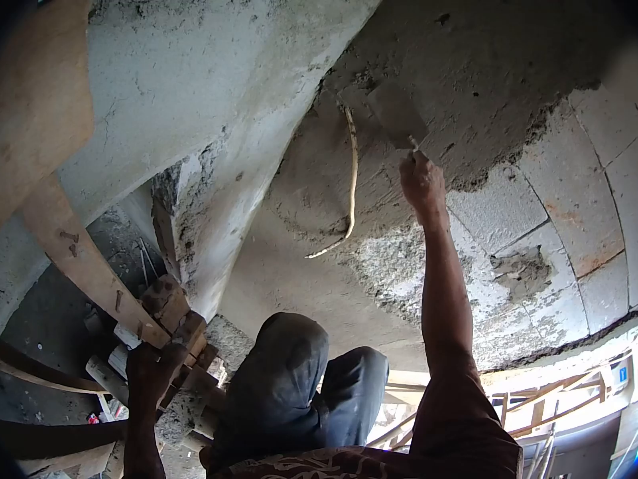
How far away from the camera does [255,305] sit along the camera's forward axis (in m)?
1.49

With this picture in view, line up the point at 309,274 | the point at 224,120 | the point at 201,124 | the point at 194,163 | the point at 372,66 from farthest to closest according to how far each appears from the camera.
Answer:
the point at 309,274
the point at 372,66
the point at 194,163
the point at 224,120
the point at 201,124

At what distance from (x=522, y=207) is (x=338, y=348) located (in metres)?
1.16

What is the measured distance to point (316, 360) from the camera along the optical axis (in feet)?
1.21

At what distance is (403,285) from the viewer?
76.3cm

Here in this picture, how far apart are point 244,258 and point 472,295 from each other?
0.96 meters

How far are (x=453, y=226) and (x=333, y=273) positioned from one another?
1.510 ft

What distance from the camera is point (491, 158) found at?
38.6 centimetres

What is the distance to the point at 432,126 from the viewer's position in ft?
1.36

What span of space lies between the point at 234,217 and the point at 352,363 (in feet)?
1.67

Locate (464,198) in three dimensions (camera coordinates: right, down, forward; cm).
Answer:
(33.2, -9.5, 48.5)

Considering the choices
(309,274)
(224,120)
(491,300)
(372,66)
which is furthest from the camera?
(309,274)

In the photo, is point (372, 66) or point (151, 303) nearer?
point (151, 303)

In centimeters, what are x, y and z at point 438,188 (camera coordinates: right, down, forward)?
(19.0, -8.1, 35.2)

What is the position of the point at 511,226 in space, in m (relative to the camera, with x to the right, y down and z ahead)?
(0.458, -0.034, 0.453)

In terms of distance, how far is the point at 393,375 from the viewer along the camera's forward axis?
4.319 ft

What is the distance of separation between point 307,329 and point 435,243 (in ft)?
0.79

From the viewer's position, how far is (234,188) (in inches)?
20.73

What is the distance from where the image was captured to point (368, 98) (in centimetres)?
44.4

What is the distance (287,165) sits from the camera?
26.12 inches

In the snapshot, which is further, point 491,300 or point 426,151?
point 491,300

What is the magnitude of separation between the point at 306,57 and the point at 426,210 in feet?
1.03

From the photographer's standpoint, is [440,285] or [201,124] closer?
[201,124]
